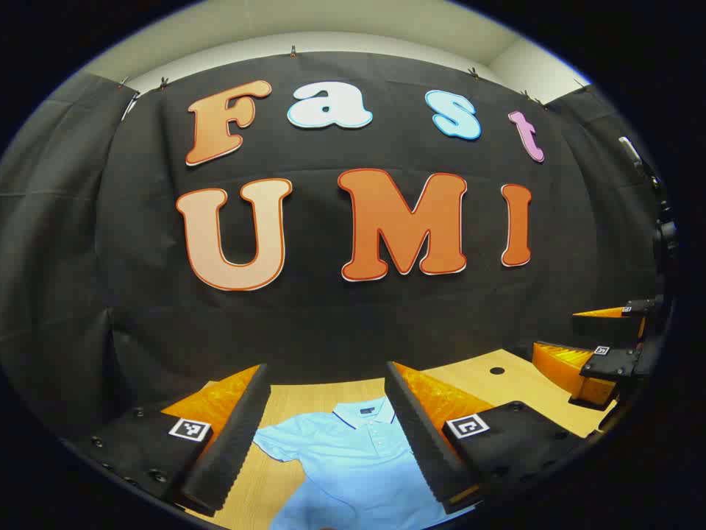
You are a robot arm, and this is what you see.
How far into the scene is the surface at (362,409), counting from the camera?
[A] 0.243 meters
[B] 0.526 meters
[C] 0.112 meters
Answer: [B]
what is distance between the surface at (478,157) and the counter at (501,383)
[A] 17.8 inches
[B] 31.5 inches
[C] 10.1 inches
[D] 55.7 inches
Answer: [B]
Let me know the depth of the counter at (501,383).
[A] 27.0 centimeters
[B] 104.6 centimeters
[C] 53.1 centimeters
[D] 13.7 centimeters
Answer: [C]
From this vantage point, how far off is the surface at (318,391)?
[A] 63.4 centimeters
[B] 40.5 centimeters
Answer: [A]
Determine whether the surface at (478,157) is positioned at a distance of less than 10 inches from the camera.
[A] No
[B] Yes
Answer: [A]
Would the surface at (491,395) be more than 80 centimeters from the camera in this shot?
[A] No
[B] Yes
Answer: [A]
